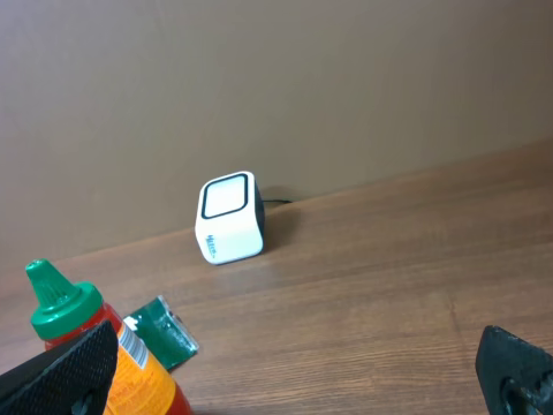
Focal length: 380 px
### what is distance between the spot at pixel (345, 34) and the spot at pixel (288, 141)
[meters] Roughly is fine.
0.18 m

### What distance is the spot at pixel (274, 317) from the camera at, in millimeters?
395 mm

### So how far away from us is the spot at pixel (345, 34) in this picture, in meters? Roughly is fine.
0.51 m

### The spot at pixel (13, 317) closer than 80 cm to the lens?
yes

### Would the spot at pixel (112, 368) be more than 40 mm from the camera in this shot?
yes

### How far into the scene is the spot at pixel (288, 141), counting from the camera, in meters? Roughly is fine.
0.59 m

